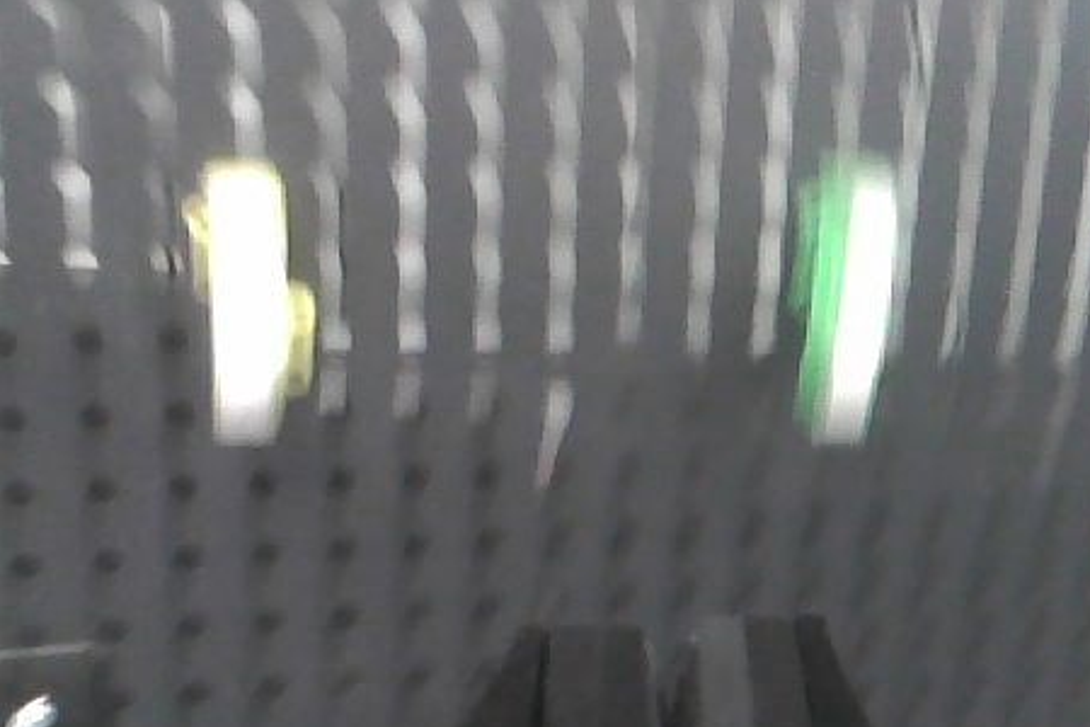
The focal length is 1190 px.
(1) If you covered the half of the photo that does show the green switch @ 846,299, which half would stay visible, right or left?
Solution: left
(2) Sorting detections by x ascending, would the yellow switch @ 248,299 come before or after an object sitting exactly at the image centre?
Solution: before
(3) Suppose the green switch @ 846,299 leans over sideways onto the yellow switch @ 248,299. Which side of the green switch @ 846,299 should be propped, right or left, camera's view?
Solution: left
